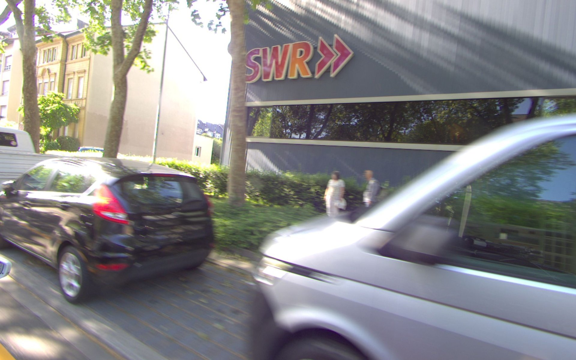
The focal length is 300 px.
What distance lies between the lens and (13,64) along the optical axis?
33340 millimetres

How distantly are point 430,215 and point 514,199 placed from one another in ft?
1.03

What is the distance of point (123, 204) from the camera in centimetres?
303

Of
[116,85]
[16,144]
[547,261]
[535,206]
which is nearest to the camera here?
[535,206]

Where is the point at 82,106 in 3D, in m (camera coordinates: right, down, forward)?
(-18.56, -7.06, 26.64)

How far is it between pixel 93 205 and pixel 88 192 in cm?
26

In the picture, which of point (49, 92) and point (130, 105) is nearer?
point (49, 92)

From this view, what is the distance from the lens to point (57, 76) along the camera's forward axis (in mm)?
28540

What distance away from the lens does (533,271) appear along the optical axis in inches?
95.6

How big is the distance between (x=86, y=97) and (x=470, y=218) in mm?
32462

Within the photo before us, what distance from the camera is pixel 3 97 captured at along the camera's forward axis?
34237 millimetres

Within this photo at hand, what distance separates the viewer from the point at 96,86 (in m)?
26.8

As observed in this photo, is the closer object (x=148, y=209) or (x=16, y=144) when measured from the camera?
(x=148, y=209)

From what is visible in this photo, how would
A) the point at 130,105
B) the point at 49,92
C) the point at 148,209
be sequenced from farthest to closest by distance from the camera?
the point at 130,105
the point at 49,92
the point at 148,209

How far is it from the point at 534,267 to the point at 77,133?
1319 inches

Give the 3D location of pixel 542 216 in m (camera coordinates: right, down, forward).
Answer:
(0.93, 0.10, 1.09)

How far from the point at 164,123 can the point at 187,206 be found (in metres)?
33.1

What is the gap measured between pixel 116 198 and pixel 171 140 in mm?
33691

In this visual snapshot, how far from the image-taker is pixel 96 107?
2698 centimetres

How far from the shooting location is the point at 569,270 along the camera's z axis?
6.95ft

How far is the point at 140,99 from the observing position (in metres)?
30.5

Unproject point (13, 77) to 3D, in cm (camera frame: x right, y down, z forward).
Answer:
(-3115, -1205, 3345)

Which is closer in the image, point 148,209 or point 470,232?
point 470,232
